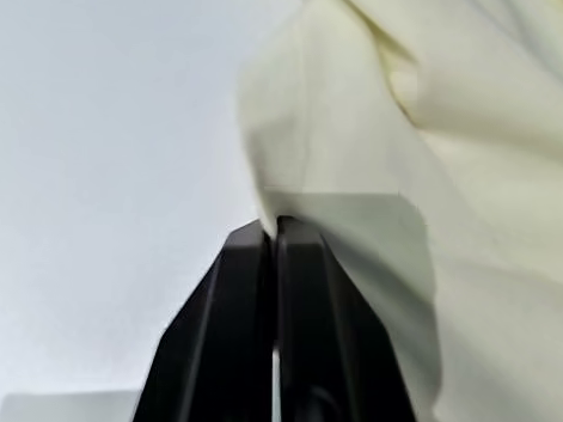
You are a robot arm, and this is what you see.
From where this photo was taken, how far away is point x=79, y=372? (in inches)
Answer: 3.6 inches.
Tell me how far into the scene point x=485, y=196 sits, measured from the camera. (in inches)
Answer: 4.1 inches.
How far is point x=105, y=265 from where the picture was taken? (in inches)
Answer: 3.9 inches.
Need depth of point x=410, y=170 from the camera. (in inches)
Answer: 4.1 inches.
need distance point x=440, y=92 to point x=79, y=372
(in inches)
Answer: 4.8 inches.
